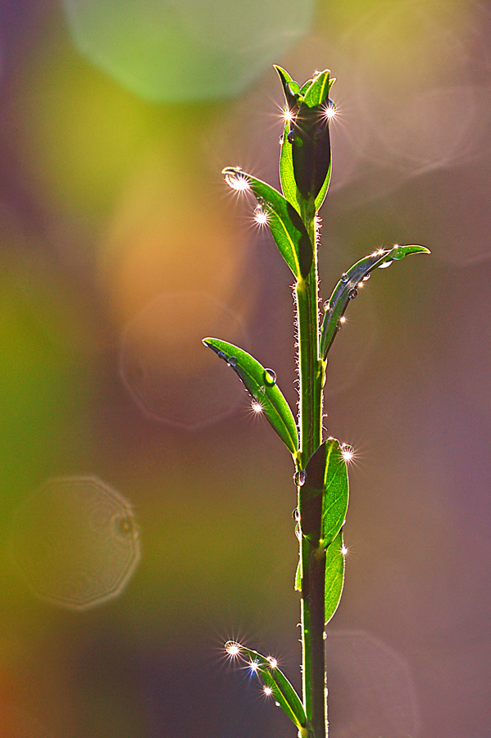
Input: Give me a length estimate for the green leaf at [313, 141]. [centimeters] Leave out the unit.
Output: 1.5
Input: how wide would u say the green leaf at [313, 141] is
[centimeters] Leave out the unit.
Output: 0.4
